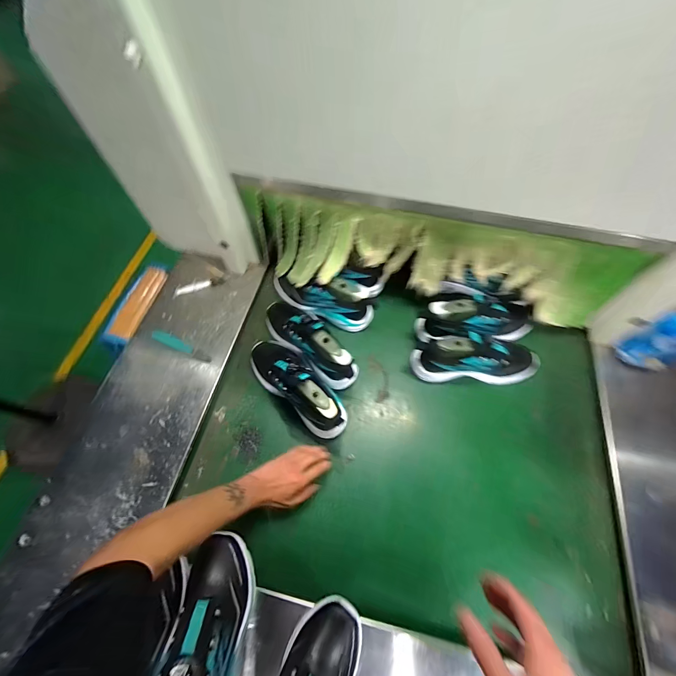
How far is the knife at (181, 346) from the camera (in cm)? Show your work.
Edge pixels: (152, 332), (210, 362)
Real span across the view ≈ 15.0 cm
Span in pixels = √((210 - 152)² + (362 - 332)²) = 65 px
Focal length ≈ 310 px
Distance = focal length × real span / span in pixels = 310 × 15.0 / 65 = 71.5 cm
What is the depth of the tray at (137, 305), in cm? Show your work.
Edge pixels: (159, 266), (109, 349)
Real span across the view ≈ 34.6 cm
Span in pixels = √((159 - 109)² + (349 - 266)²) = 97 px
Distance = focal length × real span / span in pixels = 310 × 34.6 / 97 = 110.6 cm
